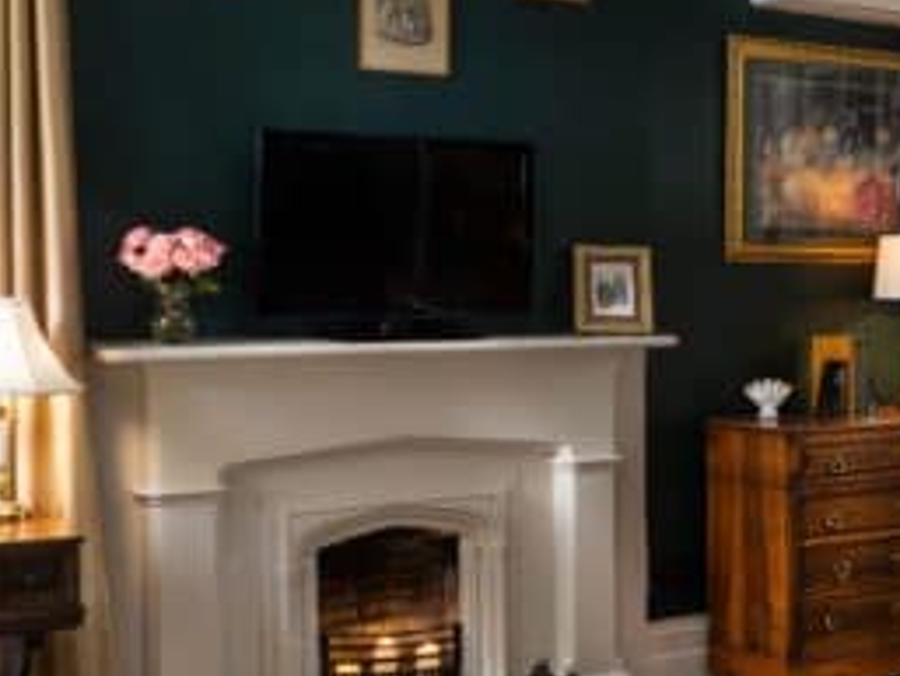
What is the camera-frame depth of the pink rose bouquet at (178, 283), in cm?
386.9
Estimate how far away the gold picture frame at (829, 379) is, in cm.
524.6
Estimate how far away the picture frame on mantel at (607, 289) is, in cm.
478.5
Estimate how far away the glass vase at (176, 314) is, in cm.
390.0
